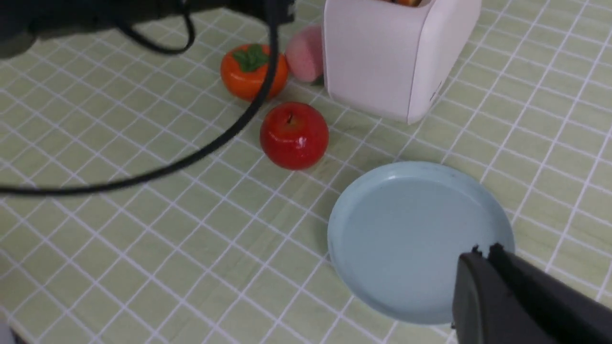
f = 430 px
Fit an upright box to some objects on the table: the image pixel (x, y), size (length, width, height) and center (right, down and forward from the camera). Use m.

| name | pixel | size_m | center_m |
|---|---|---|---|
| red apple | [293, 135] | [0.075, 0.060, 0.074] | [-0.010, -0.031, 0.513] |

